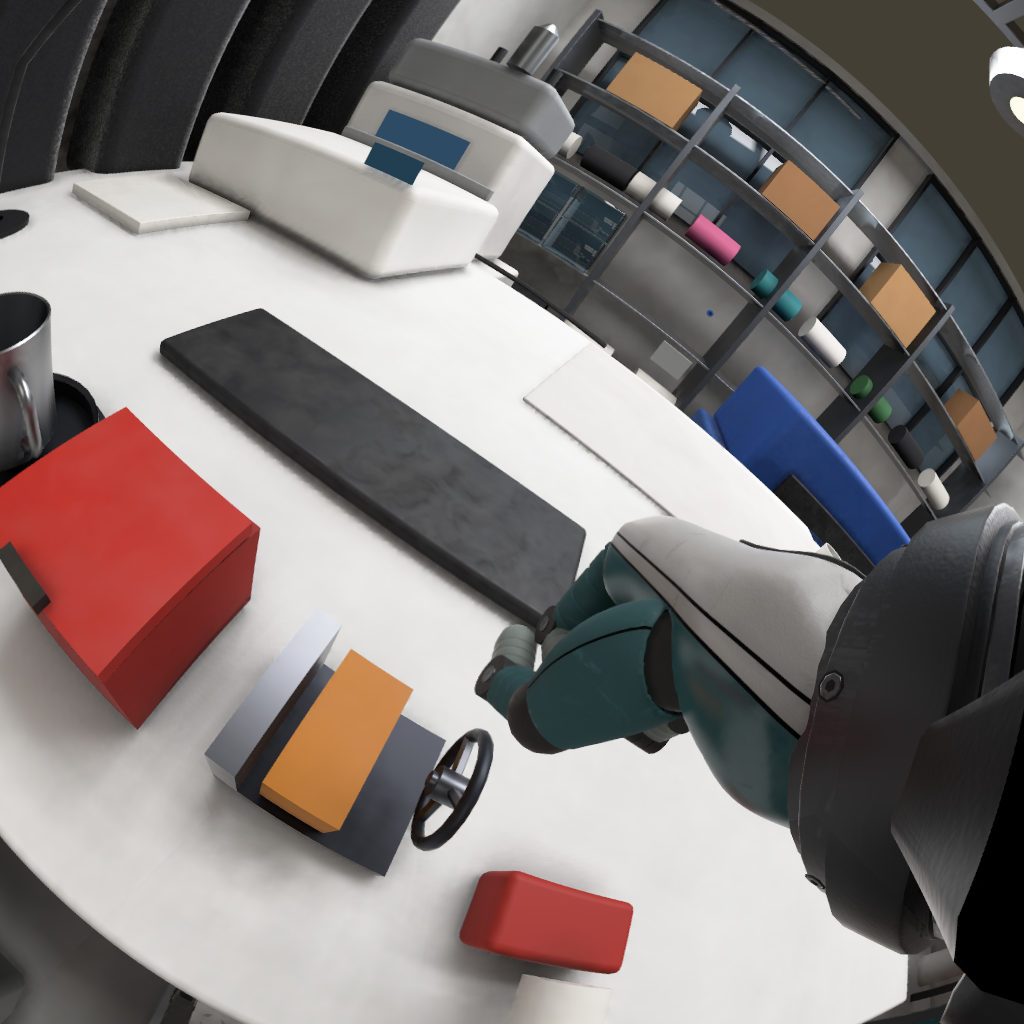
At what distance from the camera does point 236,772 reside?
0.511ft

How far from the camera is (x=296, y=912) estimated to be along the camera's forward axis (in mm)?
167

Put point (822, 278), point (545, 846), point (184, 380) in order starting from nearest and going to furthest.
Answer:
point (545, 846), point (184, 380), point (822, 278)

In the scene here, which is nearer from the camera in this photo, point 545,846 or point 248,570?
point 248,570

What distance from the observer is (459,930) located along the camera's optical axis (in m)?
0.203

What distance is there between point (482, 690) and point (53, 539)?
8.86 inches

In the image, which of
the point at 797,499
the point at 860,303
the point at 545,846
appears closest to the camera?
the point at 545,846

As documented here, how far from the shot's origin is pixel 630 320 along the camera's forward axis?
3762mm

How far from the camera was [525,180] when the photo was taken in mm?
1330

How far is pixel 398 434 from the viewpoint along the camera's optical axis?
48.5 centimetres

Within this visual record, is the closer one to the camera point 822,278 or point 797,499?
point 797,499

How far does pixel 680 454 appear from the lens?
1037 mm

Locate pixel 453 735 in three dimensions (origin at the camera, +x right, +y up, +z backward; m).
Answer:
(-0.045, -0.171, -0.312)

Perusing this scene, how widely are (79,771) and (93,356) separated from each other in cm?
42.8

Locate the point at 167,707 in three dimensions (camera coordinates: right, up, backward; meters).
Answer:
(-0.221, -0.126, -0.208)

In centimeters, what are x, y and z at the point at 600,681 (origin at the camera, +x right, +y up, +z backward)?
(1.8, -3.5, -8.7)

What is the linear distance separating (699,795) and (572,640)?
0.436 meters

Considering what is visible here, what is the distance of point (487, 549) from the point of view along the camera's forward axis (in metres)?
0.439

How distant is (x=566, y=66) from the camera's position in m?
2.122

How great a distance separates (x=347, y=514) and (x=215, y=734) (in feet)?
0.767

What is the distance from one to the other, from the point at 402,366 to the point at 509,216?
128.2cm

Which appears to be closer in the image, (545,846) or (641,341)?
(545,846)

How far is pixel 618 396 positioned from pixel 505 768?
0.944 meters
